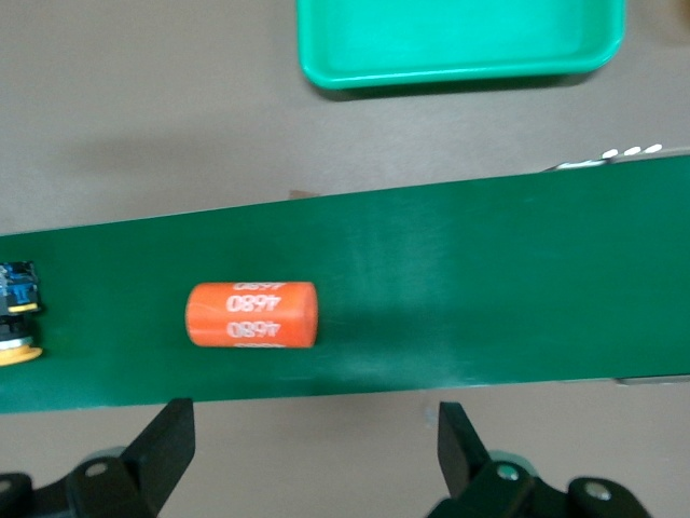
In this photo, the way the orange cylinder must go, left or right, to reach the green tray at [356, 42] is right.
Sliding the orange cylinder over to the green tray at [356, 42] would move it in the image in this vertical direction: up.
